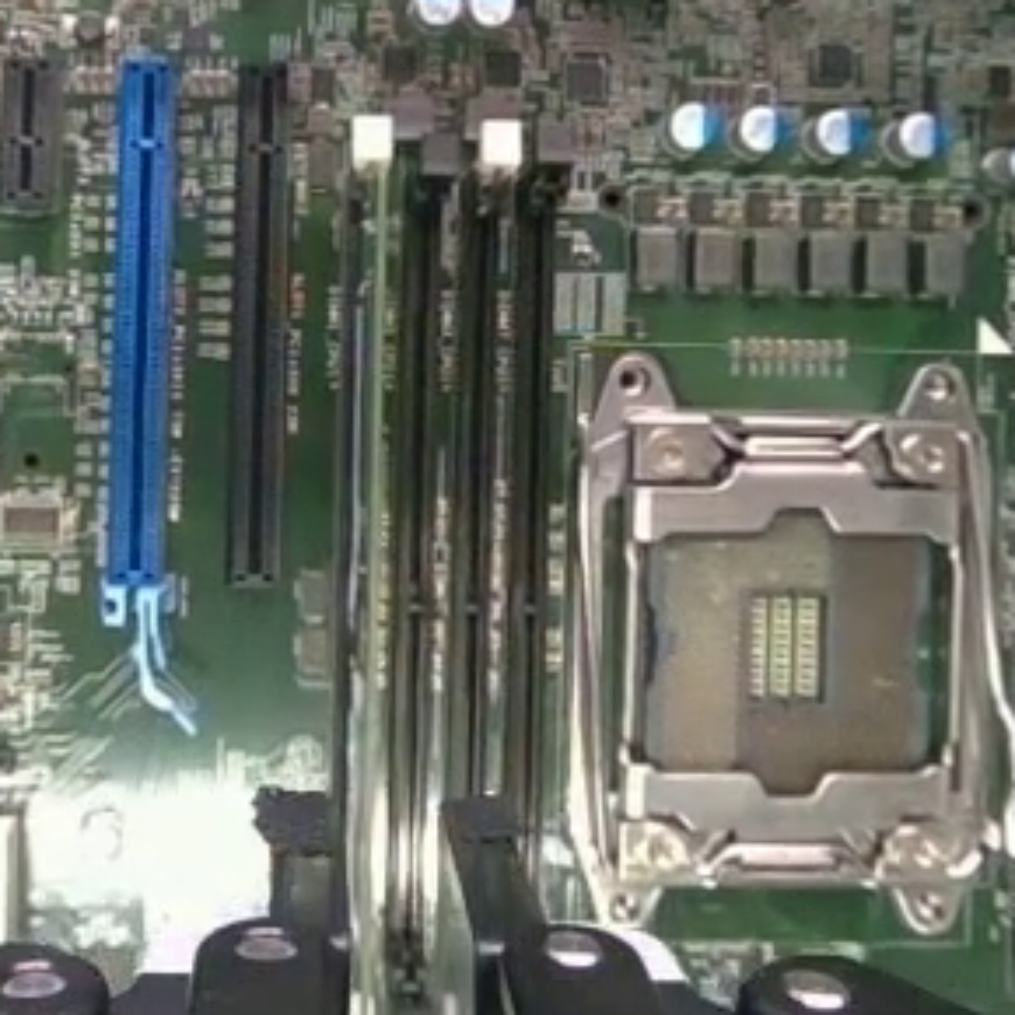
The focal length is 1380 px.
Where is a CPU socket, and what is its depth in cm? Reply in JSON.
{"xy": [789, 687], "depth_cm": 24.7}
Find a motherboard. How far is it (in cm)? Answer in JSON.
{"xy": [400, 320], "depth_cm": 24.8}
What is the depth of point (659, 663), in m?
0.25
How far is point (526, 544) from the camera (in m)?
0.25
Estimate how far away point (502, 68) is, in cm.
25.0
